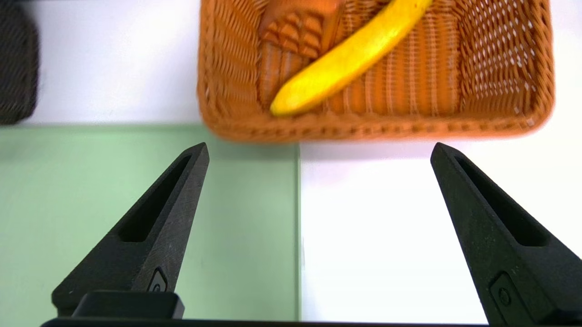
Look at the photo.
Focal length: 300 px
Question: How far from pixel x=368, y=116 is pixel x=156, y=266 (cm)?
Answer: Somewhere around 27.4 centimeters.

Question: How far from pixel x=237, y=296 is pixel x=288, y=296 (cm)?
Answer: Somewhere around 5.5 centimeters.

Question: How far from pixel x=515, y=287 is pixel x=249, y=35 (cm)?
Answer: Somewhere around 31.4 centimeters.

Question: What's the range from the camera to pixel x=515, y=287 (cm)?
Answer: 6.9 centimeters or so.

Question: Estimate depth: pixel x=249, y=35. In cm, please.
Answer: Somewhere near 31.4 centimeters.

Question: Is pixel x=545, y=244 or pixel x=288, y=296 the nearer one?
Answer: Pixel x=545, y=244 is nearer.

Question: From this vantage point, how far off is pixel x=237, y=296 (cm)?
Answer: That's 31.6 centimeters.

